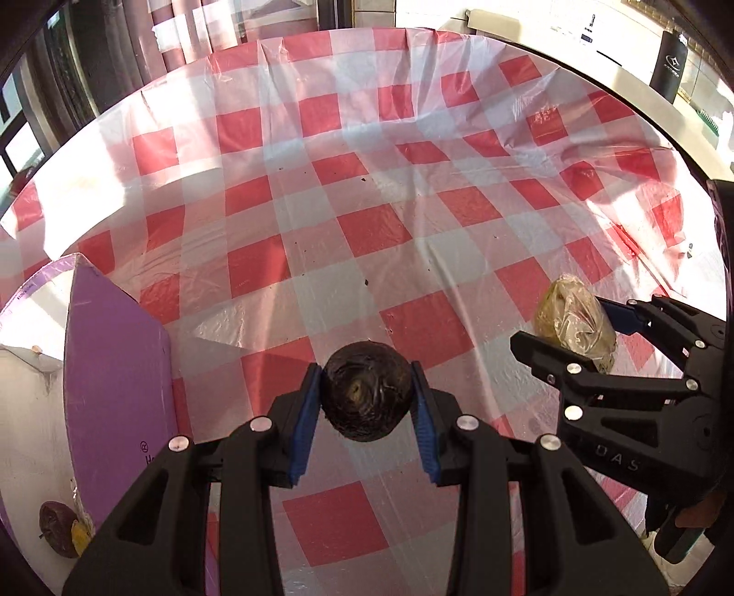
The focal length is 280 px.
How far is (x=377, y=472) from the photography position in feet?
0.534

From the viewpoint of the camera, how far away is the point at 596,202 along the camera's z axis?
28.7 centimetres

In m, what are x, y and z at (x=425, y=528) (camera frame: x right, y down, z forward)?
(0.040, 0.152, 0.141)

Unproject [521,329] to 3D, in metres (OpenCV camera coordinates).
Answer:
(0.130, 0.023, 0.210)

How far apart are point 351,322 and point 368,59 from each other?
335 millimetres

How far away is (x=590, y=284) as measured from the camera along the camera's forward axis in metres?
0.232

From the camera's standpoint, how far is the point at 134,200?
9.99 inches

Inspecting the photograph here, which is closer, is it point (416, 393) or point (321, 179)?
point (416, 393)

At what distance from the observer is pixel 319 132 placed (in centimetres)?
33.2

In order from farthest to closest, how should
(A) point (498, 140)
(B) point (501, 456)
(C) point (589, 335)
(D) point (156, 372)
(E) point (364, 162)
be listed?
(A) point (498, 140) > (E) point (364, 162) > (D) point (156, 372) > (C) point (589, 335) > (B) point (501, 456)

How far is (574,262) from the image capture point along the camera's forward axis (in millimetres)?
246

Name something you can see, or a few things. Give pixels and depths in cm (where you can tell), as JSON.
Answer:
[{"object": "purple box", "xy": [117, 366]}, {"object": "small dark fruit", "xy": [56, 528]}, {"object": "red-and-white checked tablecloth", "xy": [367, 229], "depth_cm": 26.3}, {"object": "dark round fruit", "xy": [365, 393], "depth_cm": 10.4}]

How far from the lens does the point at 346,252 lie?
0.249m

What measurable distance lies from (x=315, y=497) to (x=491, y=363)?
159mm

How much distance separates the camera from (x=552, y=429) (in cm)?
16.9

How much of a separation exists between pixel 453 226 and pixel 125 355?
29.8cm

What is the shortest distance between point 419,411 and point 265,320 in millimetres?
161

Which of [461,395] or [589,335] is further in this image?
[461,395]
